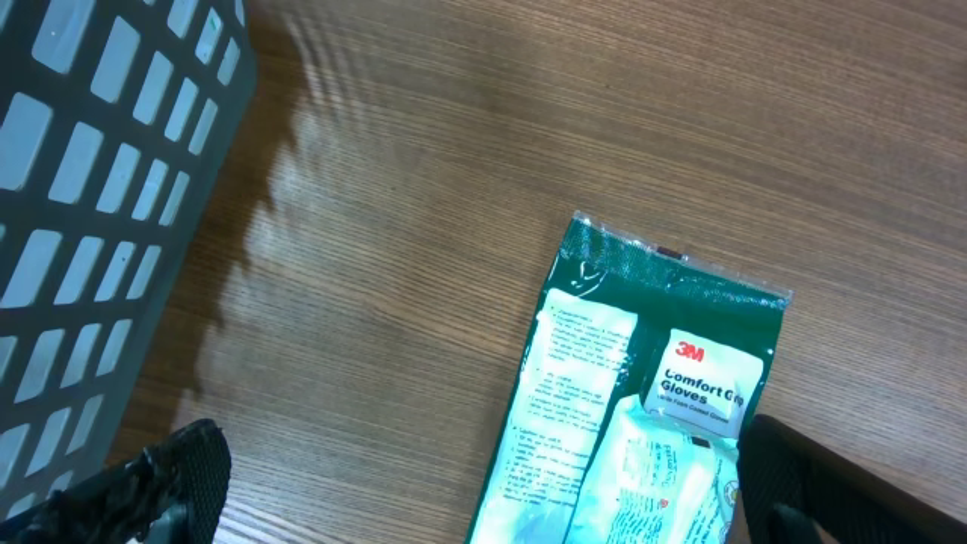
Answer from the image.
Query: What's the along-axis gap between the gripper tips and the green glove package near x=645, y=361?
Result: roughly 6.0 in
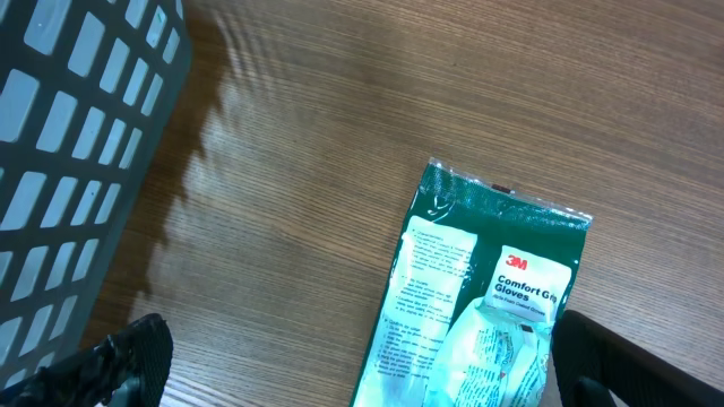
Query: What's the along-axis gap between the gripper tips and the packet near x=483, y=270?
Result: roughly 5.9 in
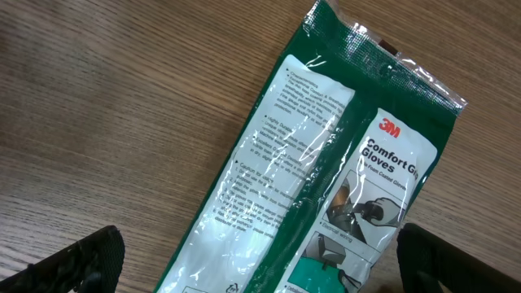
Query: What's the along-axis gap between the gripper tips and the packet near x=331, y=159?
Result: roughly 3.3 in
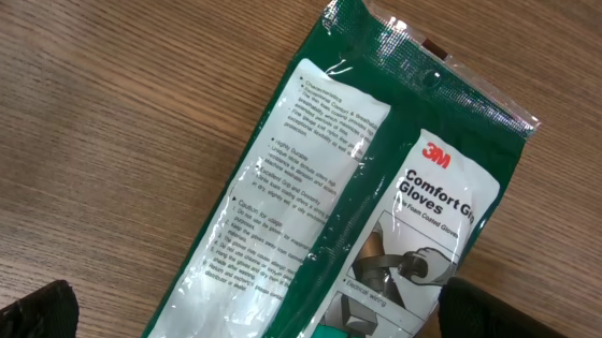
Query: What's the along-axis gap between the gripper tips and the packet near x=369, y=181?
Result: roughly 3.4 in
